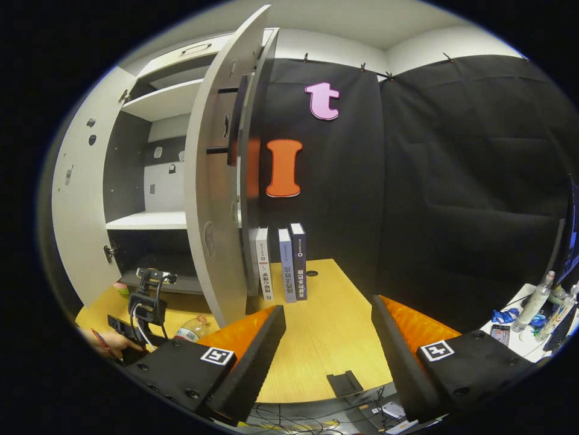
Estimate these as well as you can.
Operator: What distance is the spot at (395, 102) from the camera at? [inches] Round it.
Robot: Roughly 31in.
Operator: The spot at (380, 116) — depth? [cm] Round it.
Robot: Roughly 88cm.
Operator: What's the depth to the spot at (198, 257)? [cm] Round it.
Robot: Roughly 20cm.
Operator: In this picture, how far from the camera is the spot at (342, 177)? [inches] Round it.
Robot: Roughly 37in.
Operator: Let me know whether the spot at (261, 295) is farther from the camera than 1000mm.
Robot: No.
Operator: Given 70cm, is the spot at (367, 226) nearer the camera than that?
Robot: No.
